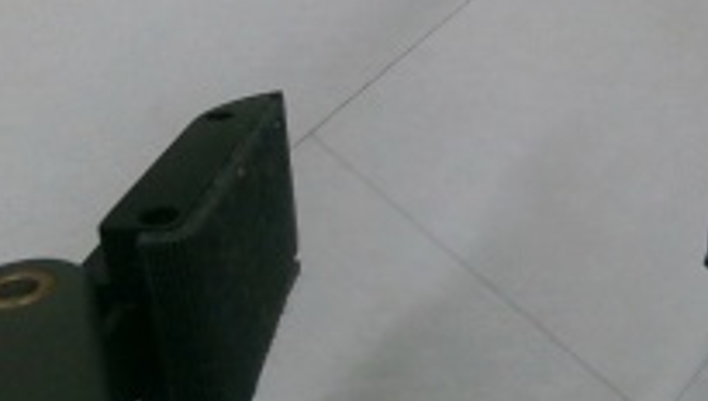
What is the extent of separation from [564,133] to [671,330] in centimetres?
4.9

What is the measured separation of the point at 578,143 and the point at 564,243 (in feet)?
0.08

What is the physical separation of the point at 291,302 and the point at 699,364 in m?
0.08

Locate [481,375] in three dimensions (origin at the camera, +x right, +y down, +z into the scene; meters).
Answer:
(0.024, 0.032, 0.137)

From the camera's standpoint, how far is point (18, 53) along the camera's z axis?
0.19m

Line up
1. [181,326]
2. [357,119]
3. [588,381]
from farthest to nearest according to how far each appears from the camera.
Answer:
[357,119]
[588,381]
[181,326]

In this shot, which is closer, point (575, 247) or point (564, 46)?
point (575, 247)

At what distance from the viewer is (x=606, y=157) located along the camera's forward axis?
0.16 meters

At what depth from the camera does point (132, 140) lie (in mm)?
172

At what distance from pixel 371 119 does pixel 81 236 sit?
0.212 ft

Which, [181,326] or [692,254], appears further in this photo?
[692,254]

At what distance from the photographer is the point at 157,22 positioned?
0.19 meters

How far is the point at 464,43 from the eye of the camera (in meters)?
0.17

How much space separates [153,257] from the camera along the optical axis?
0.259ft

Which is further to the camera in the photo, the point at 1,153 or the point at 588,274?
the point at 1,153

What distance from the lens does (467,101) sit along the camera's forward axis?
16.7 cm

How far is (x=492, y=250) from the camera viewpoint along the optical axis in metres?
0.15

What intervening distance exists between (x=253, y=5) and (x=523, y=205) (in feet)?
0.27

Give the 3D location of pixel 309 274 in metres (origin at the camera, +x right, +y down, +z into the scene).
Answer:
(-0.008, 0.015, 0.151)

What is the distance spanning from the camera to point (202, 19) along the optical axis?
0.19 meters

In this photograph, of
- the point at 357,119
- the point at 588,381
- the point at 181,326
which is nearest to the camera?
the point at 181,326

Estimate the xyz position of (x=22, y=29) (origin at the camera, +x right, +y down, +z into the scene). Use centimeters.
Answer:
(-7.8, -4.0, 19.1)

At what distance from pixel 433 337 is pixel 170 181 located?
2.72 inches
